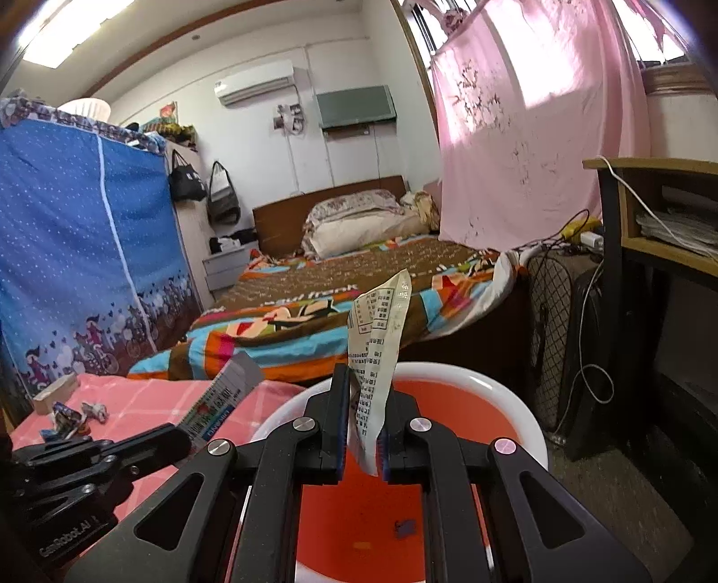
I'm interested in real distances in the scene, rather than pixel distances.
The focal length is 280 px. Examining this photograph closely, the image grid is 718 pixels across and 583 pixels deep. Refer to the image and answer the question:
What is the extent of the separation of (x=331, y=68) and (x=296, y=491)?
313.0cm

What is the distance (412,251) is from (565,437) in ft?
3.832

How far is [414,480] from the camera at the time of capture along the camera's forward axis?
66 mm

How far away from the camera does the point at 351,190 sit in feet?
7.772

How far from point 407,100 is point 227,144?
1.736 meters

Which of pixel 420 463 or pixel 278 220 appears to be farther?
pixel 278 220

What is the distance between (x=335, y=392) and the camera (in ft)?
0.311

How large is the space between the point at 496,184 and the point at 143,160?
2.061 meters

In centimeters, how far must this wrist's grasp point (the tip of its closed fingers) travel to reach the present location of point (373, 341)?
4.2

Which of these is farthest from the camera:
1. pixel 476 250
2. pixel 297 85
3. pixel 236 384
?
pixel 297 85

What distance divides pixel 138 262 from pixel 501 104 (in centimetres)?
192.9

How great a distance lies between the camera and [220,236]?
95.06 inches

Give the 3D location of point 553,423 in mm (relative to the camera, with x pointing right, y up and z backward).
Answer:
(517, -323, -529)

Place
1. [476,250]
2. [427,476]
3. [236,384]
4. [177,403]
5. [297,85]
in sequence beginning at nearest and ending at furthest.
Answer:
1. [427,476]
2. [236,384]
3. [177,403]
4. [476,250]
5. [297,85]

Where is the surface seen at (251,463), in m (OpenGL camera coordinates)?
(-0.030, -0.047, -0.064)

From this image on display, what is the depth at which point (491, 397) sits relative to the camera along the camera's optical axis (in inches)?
9.68

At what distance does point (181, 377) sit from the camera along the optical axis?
1.874 feet

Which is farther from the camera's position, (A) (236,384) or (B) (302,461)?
(A) (236,384)

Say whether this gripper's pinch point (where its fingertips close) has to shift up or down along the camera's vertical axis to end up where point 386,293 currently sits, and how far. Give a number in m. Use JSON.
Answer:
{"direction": "up", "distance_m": 0.039}

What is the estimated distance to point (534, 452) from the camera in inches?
6.39

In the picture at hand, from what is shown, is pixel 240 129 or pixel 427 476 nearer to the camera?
pixel 427 476

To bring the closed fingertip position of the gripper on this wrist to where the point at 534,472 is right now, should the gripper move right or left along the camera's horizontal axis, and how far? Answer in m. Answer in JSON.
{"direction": "right", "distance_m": 0.046}

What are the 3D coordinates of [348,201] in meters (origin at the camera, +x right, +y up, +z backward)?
(-0.058, 0.761, -2.047)

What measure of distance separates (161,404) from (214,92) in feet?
10.277

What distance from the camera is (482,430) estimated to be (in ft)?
0.819

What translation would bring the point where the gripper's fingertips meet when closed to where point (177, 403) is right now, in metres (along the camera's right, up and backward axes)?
(-0.231, -0.097, -0.152)

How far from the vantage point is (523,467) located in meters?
0.053
